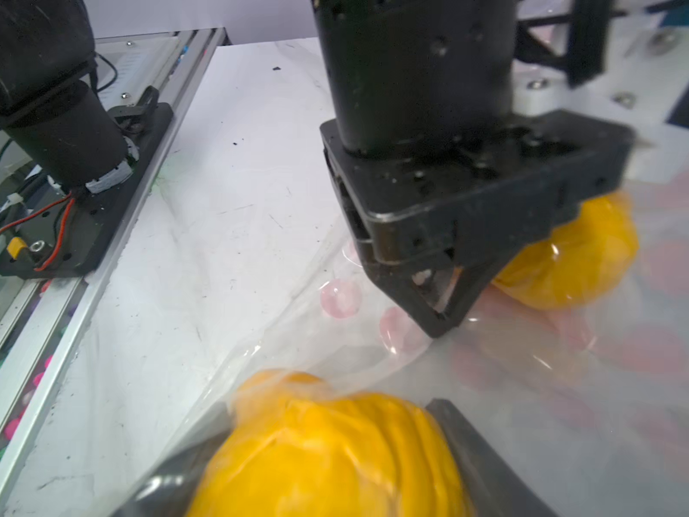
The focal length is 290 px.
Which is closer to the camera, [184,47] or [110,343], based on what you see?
[110,343]

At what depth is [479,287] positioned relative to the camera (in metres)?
0.125

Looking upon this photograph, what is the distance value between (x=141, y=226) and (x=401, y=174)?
224 millimetres

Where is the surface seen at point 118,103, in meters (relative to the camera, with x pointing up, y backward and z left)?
(0.167, -0.316, 0.261)

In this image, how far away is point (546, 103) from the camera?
0.087 metres

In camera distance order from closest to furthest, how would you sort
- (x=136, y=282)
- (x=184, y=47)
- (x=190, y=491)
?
(x=190, y=491) → (x=136, y=282) → (x=184, y=47)

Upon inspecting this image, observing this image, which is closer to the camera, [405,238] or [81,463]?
[405,238]

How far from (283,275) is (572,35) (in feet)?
0.542

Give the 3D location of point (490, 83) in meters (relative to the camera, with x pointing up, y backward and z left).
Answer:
(0.044, -0.080, -0.039)

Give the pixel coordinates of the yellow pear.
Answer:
[336, 457]

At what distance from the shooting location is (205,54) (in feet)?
1.266

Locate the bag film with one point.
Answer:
[591,380]

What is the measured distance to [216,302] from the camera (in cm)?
18.2

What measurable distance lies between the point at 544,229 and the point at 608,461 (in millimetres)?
127

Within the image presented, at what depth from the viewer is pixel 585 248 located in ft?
0.424

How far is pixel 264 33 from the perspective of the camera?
0.440m

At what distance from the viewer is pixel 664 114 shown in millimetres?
105

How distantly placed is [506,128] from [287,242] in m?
0.152

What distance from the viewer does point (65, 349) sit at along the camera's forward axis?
169mm
